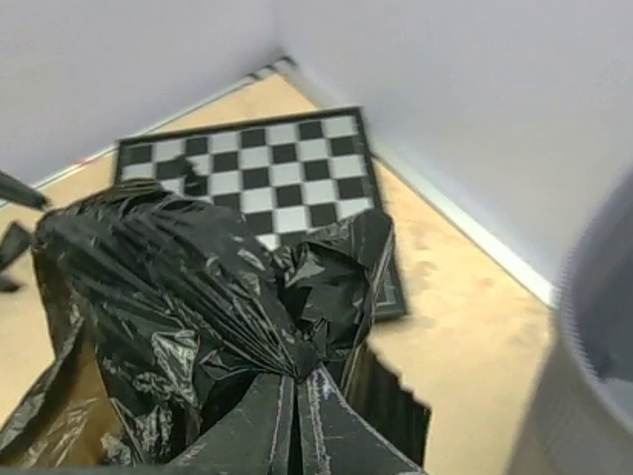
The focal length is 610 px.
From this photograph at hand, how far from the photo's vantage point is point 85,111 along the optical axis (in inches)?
31.94

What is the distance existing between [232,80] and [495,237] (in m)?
0.468

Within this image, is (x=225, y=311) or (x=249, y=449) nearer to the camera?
(x=249, y=449)

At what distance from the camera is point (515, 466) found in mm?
430

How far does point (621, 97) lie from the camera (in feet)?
1.562

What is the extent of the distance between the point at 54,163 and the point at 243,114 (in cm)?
26.8

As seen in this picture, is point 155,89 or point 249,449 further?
point 155,89

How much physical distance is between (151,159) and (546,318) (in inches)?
19.36

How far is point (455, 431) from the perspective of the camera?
1.722 ft

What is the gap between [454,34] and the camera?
60.2 centimetres

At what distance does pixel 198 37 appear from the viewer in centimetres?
84.6

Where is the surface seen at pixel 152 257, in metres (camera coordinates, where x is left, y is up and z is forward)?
(0.042, -0.005, 0.153)

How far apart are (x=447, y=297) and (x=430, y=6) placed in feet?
0.937

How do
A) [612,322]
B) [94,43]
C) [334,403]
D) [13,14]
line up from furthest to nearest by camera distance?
[94,43]
[13,14]
[612,322]
[334,403]

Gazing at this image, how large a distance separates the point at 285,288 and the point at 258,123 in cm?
65.1

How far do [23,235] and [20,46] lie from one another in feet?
0.721

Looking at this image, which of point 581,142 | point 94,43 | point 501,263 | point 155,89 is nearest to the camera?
point 581,142

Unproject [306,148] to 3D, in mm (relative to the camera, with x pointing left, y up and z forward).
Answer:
(13, 106, 743)

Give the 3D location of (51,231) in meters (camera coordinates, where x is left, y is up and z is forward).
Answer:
(0.074, 0.002, 0.166)

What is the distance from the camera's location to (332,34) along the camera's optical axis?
787 mm

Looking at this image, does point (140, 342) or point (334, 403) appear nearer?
point (334, 403)

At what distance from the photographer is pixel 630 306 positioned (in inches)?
16.97

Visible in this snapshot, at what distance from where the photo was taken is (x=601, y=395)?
23.1 centimetres
